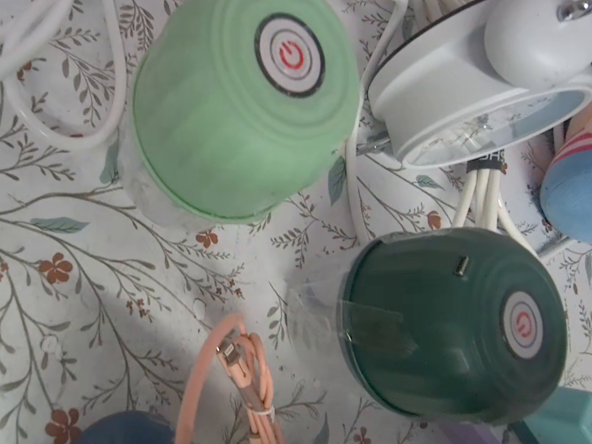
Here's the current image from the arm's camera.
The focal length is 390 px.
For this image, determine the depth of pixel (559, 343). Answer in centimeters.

Roughly 19.5 cm from the viewpoint.

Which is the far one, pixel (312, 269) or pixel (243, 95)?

The more distant is pixel (312, 269).

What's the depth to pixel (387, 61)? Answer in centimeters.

That's 26.6 cm.

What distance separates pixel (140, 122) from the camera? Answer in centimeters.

14.4 cm from the camera.

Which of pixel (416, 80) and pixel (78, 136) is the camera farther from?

pixel (416, 80)

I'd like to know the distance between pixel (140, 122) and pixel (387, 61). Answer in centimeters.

Best guess: 17.3 cm.

